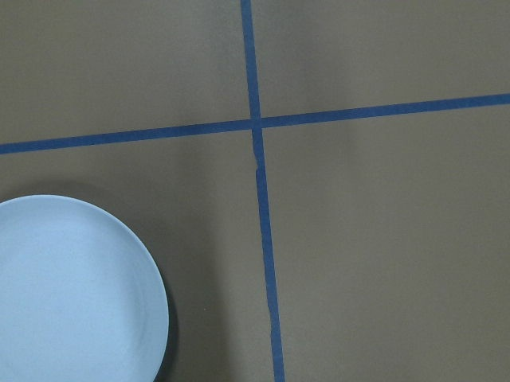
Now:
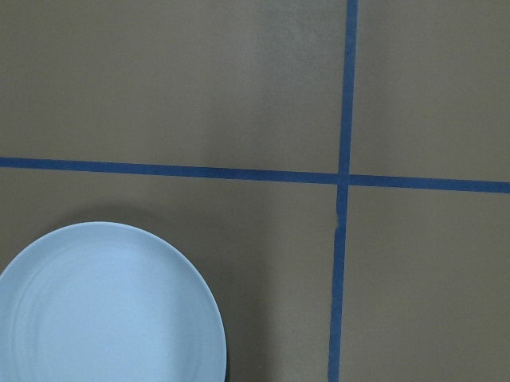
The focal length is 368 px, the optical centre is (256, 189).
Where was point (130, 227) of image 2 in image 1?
[57, 197]
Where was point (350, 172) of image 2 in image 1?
[261, 115]
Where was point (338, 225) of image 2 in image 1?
[258, 167]
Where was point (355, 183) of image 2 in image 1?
[267, 125]
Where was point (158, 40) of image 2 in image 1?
[59, 14]
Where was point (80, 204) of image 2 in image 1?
[8, 186]
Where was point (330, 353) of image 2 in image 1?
[267, 286]
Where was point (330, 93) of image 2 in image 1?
[232, 43]
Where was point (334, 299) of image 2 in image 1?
[264, 236]
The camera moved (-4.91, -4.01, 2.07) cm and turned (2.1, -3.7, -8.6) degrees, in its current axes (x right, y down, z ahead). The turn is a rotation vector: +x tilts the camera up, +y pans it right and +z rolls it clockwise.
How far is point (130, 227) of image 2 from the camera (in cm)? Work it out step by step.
In image 1: (57, 197)
Lens distortion: small
Corrected for the turn = (57, 197) rotated by (-2.1, 3.7, 8.6) degrees = (87, 183)
Disparity in y = 183 − 227 = -44 px
Pixels from centre = 183 − 189 = -6 px
Depth = (focal length × move down − pixels from centre × move ahead) / disparity = (368 × (-4.01) − (-6) × 2.07) / (-44) = (-1475.68 − (-12.42)) / (-44) = -1463.26 / (-44) = 33.3 cm
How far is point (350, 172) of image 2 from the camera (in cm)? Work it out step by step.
In image 1: (261, 115)
Lens distortion: small
Corrected for the turn = (261, 115) rotated by (-2.1, 3.7, 8.6) degrees = (295, 132)
Disparity in x = 295 − 350 = -55 px
Pixels from centre = 295 − 256 = 39 px
Depth = (focal length × move right − pixels from centre × move ahead) / disparity = (368 × (-4.91) − 39 × 2.07) / (-55) = (-1806.88 − 80.73) / (-55) = -1887.61 / (-55) = 34.3 cm
